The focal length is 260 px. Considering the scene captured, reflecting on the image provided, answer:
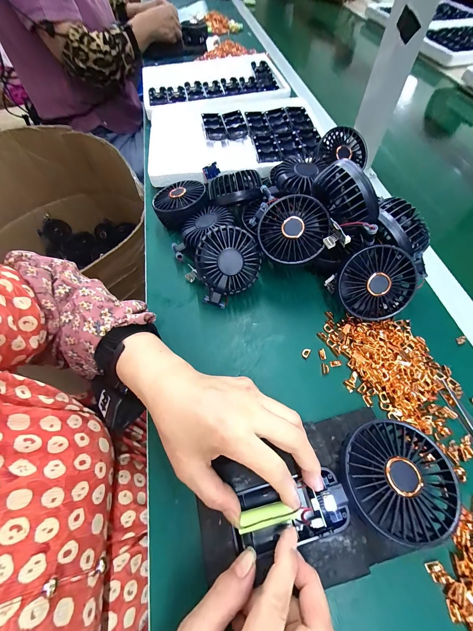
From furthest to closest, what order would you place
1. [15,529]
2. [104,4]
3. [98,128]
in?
[104,4], [98,128], [15,529]

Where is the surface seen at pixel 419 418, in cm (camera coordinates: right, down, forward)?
(19.4, 10.9, 27.2)

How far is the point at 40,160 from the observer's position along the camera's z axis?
1.01 m

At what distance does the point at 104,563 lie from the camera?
0.682 ft

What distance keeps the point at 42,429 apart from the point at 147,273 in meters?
0.24

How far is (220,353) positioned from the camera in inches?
12.37

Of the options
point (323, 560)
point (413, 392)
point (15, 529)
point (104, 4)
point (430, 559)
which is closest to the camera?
point (15, 529)

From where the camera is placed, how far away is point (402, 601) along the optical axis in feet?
0.70

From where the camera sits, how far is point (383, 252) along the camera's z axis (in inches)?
11.78

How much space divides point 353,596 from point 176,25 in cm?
244.4

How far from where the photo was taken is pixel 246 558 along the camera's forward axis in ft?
0.62

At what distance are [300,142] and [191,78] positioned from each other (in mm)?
801

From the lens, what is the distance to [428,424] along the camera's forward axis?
0.885 ft

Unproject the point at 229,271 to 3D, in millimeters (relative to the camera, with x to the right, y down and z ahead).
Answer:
(-8, -54, 315)

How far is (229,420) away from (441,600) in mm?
233

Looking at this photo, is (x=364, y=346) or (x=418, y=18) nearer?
(x=364, y=346)

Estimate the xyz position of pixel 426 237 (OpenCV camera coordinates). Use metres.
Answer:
(0.226, -0.093, 0.306)

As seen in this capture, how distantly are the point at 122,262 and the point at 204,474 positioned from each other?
0.48m

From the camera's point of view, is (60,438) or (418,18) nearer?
(60,438)

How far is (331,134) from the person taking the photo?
17.89 inches

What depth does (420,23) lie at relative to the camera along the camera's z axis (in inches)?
14.09

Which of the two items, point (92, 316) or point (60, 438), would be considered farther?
point (92, 316)
